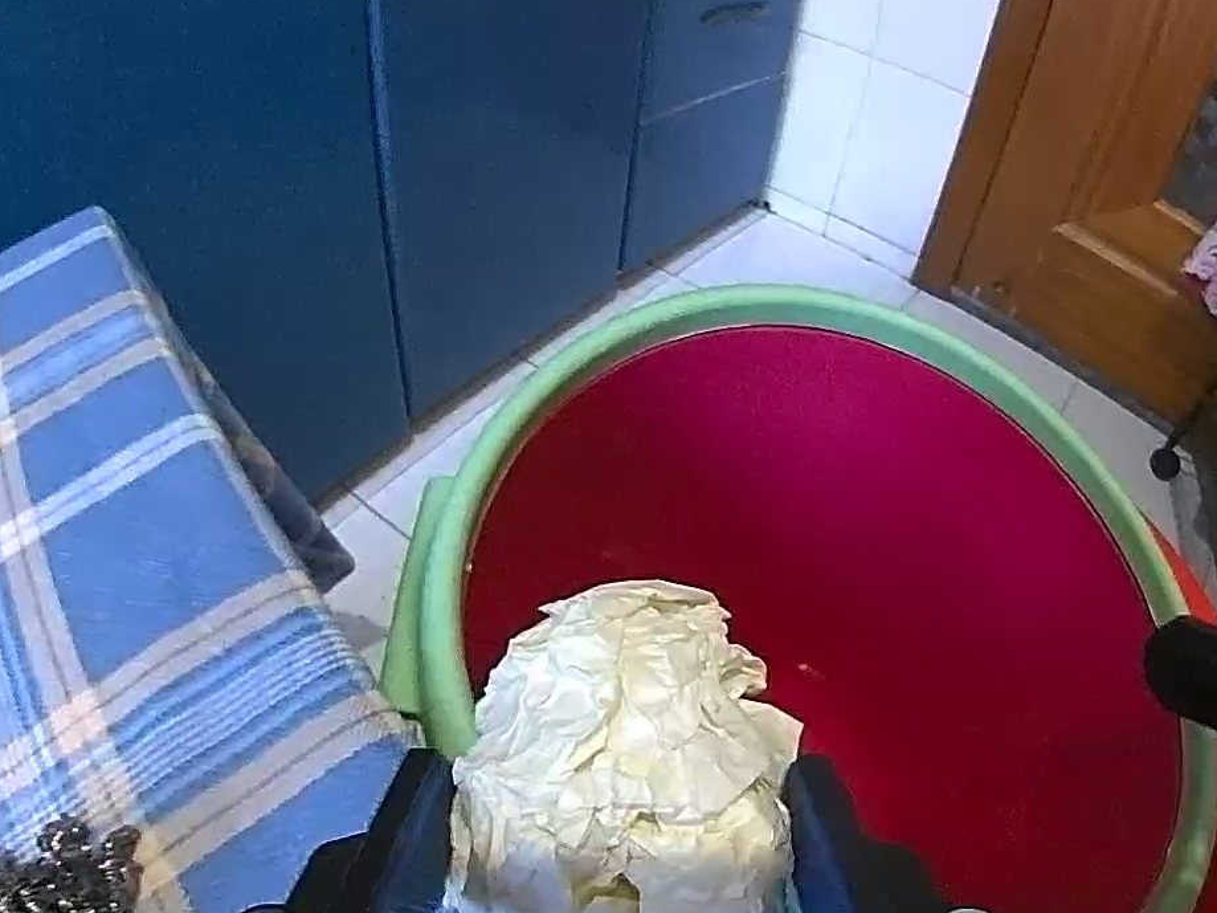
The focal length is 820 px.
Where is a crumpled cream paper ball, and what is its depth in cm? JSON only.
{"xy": [627, 794], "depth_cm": 10.0}
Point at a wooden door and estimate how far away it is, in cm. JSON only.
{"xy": [1176, 52], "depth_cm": 72.4}
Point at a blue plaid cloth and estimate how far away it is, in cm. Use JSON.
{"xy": [24, 502], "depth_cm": 18.3}
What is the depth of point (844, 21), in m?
0.995
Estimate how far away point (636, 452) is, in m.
0.288
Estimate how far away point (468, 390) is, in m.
0.956
